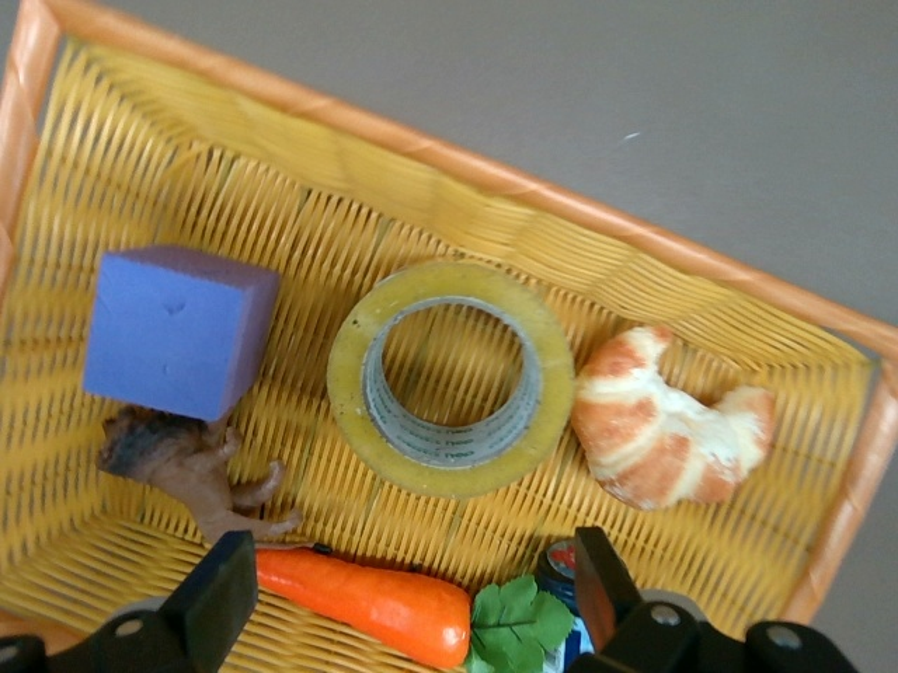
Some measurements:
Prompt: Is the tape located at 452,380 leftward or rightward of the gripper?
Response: Pretty sure it's right.

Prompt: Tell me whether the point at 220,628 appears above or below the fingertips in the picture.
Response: The point at 220,628 appears below the fingertips in the picture.

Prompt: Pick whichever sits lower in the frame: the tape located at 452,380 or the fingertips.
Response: The fingertips are lower in the frame.

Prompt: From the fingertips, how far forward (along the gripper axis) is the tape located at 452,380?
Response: Approx. 0.136 m.

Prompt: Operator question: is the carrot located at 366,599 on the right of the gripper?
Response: No

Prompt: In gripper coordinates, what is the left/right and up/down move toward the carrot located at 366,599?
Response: It's 0.034 m left and 0.094 m down.

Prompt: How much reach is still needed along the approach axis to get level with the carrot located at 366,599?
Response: 0.116 m forward.

